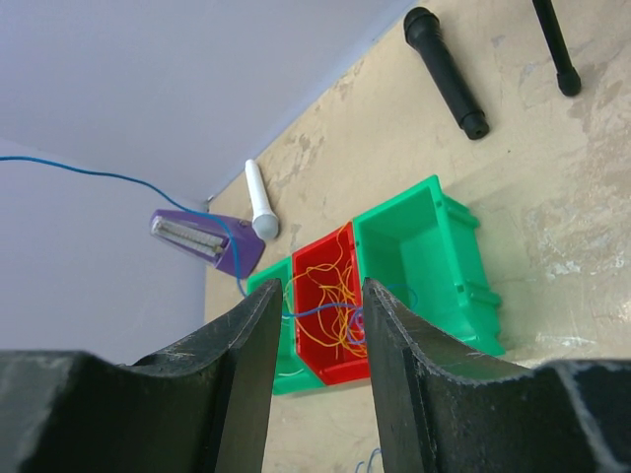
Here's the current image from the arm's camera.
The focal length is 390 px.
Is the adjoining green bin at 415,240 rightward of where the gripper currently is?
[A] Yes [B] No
A
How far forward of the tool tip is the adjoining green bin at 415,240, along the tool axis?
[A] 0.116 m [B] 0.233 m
B
